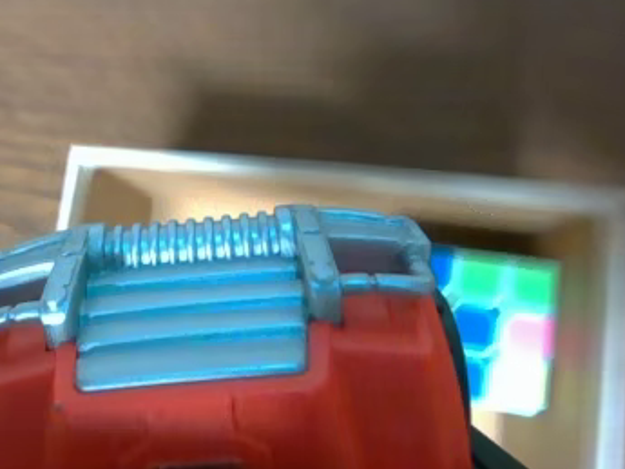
camera proximity the surface at (98, 468) vs the surface at (4, 109): the surface at (98, 468)
measured depth of the surface at (397, 263): 8 cm
the surface at (9, 368) vs the surface at (58, 55) nearer: the surface at (9, 368)
depth to the surface at (616, 442): 29 cm
